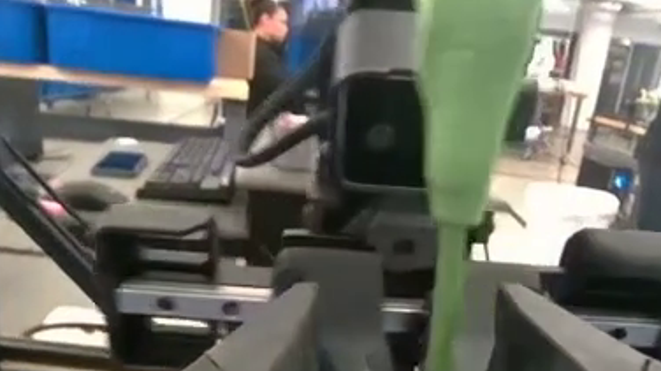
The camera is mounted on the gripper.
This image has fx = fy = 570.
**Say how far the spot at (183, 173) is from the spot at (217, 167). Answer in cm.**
About 6.7 centimetres

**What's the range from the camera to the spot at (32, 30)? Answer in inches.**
About 74.8 inches

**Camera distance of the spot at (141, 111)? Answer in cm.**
About 353.2 centimetres

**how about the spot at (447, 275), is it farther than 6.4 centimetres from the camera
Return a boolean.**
True

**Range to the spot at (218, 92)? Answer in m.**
About 2.106 metres

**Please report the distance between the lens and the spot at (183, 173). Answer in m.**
About 1.039 metres

